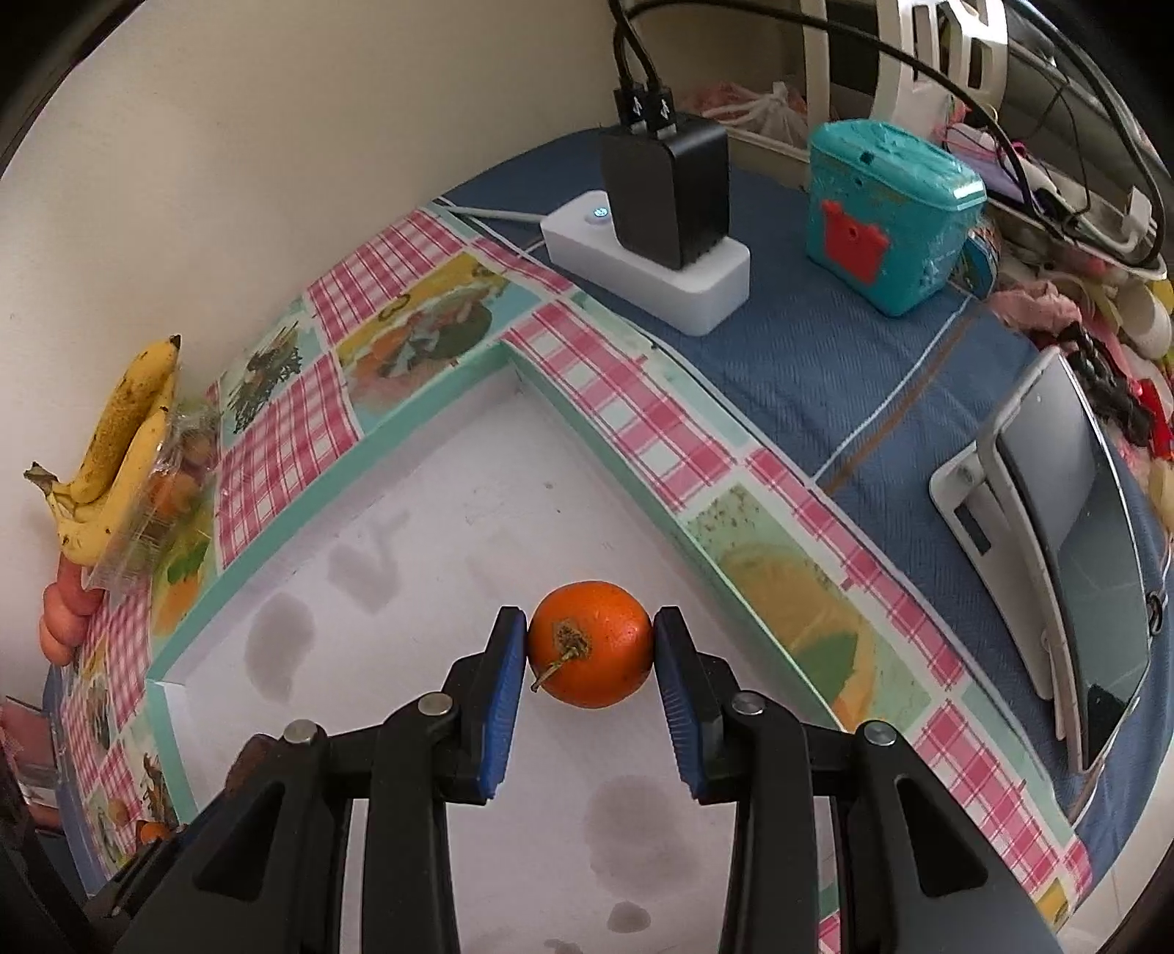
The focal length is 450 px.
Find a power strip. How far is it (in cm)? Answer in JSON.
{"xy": [645, 264], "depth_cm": 18.6}
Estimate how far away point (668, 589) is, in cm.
14.9
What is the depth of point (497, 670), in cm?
8.3
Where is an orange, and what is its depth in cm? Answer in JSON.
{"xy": [589, 646], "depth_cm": 10.5}
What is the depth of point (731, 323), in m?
0.20
